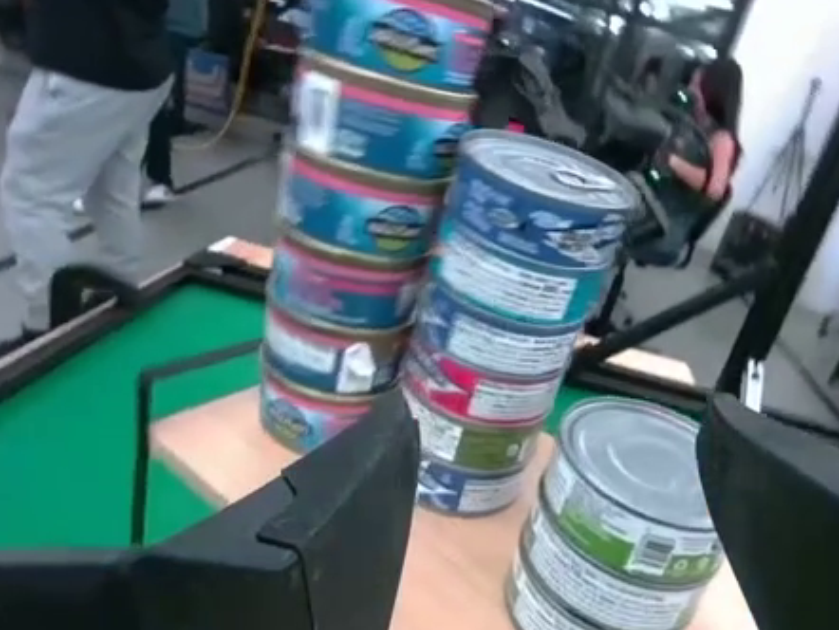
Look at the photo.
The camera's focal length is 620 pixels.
Q: How far away is the lid at column 627, row 439 from the hand's fingertips?
A: 6.5 in
Q: What distance is the blue-labelled tin at column 382, row 124 from the camera at?
A: 10.7 in
Q: Could you tell me the side and height adjustment to line the gripper up with the blue-labelled tin at column 382, row 124?
A: 2.5 in to the left, then 1.8 in up
